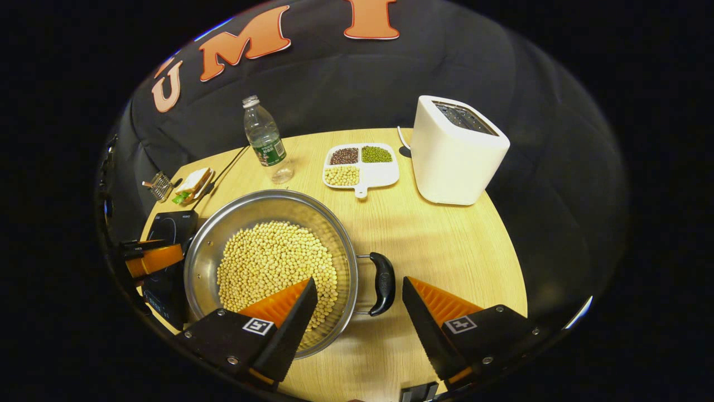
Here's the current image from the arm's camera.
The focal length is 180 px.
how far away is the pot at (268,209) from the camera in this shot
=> around 25.3 cm
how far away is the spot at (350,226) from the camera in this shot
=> around 28.4 cm
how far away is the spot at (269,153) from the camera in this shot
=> around 28.3 cm
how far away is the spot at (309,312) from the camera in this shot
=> around 11.4 cm
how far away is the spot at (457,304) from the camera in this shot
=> around 8.7 cm
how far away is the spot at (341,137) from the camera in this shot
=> around 46.0 cm
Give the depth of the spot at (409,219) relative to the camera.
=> around 28.7 cm
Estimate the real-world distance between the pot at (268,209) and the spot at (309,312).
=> around 19.4 cm
